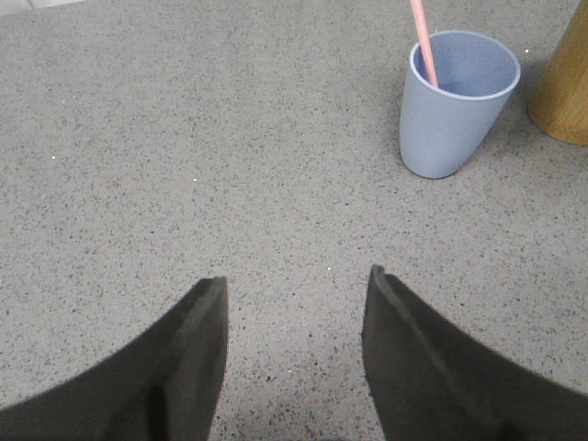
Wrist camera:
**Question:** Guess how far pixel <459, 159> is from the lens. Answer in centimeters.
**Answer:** 37.1 centimeters

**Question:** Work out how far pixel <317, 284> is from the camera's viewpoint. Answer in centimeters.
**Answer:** 34.5 centimeters

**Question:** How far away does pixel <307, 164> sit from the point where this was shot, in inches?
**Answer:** 16.2 inches

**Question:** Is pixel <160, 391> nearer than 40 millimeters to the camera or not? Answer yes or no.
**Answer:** No

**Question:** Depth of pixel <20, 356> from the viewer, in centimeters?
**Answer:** 31.7 centimeters

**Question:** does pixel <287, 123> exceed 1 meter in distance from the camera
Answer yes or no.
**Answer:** No

